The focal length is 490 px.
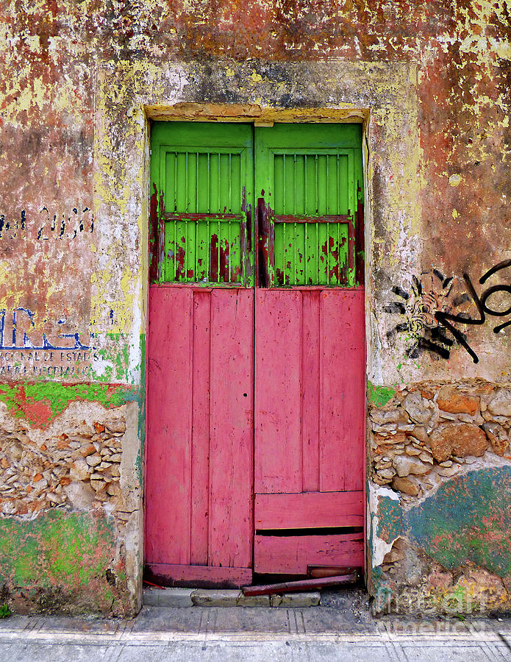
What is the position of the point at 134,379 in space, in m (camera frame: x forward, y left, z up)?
(2.99, 0.74, -0.30)

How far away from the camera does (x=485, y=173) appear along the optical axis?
305cm

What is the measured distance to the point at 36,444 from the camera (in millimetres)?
2988

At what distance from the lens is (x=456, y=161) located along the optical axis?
10.00 feet

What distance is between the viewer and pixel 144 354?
121 inches

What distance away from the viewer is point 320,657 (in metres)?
2.60

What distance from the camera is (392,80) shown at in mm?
3031

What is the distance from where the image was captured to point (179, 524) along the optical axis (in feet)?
10.4

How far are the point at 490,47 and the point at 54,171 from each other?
2.81 m

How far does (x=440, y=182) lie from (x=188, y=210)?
1.60 m

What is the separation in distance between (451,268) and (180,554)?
2508mm

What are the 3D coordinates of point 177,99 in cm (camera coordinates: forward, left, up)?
(300, 48, 142)

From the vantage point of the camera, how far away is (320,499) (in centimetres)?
318

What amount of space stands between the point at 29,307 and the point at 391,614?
114 inches

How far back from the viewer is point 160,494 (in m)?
3.17

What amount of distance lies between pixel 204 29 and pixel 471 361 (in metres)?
2.63

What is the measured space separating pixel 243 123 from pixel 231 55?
1.30 feet

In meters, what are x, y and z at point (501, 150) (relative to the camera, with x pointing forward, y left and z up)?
(3.05, -1.54, 1.13)
